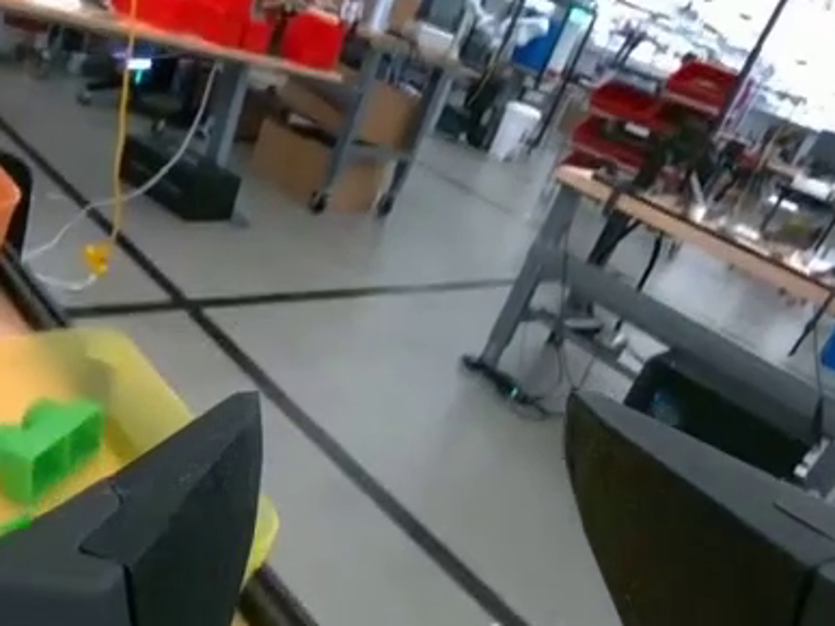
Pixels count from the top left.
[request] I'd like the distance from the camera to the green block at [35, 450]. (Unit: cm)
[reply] 36.0
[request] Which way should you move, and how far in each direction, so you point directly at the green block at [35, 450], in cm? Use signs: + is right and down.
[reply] -17.1, 14.4
